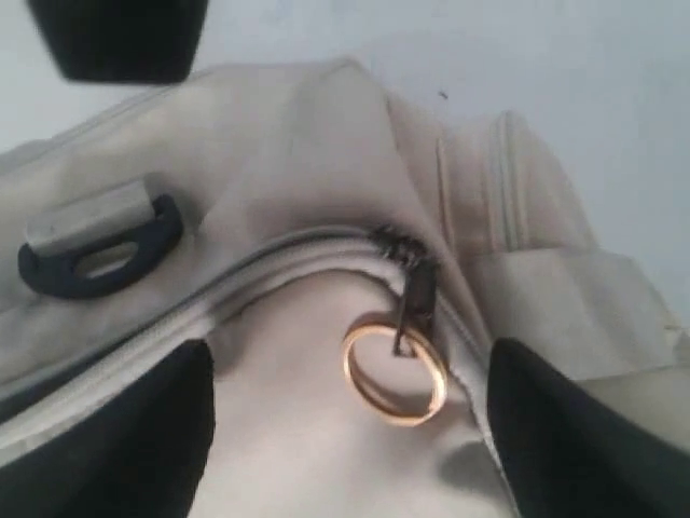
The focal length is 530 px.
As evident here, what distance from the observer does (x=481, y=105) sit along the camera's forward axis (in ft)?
1.02

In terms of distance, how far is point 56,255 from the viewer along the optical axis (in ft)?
0.52

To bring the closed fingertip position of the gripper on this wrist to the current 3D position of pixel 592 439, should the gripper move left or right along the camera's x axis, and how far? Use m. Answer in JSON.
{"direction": "right", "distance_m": 0.034}

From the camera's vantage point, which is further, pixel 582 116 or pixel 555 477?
pixel 582 116

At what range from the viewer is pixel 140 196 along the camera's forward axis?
16.1 centimetres

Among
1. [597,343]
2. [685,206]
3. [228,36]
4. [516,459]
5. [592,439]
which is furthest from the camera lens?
[228,36]

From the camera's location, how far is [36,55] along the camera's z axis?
470mm

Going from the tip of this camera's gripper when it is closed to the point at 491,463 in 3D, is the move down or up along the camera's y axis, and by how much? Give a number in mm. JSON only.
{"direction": "down", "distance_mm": 28}

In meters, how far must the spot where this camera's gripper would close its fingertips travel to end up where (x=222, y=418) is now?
0.04

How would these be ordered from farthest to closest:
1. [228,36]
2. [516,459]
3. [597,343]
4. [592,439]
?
[228,36], [597,343], [516,459], [592,439]

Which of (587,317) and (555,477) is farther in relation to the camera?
(587,317)

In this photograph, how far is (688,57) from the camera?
0.28 meters

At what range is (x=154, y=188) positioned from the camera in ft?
0.58

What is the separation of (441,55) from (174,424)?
289mm

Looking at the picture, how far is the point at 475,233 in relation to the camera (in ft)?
0.54

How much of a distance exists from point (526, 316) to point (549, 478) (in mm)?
69

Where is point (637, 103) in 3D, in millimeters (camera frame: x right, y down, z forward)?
(156, -70, 283)

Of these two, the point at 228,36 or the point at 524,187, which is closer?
the point at 524,187

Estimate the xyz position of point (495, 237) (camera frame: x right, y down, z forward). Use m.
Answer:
(0.046, 0.001, 0.161)

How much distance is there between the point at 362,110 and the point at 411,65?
0.628ft

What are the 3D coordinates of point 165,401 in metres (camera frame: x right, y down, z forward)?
(-0.030, 0.029, 0.092)

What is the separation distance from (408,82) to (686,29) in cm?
15.0

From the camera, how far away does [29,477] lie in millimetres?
68

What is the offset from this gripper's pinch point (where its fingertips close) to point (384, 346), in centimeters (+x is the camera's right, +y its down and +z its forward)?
(0.9, -0.3, 1.8)

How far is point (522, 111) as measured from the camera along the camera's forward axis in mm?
303

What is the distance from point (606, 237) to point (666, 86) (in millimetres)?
87

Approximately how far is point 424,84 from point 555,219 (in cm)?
18.2
